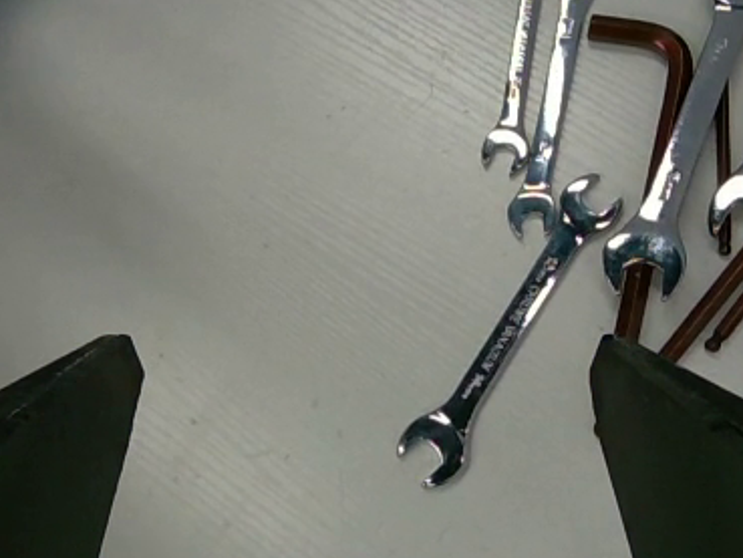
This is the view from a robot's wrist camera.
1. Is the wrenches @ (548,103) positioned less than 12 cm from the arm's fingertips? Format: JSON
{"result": false}
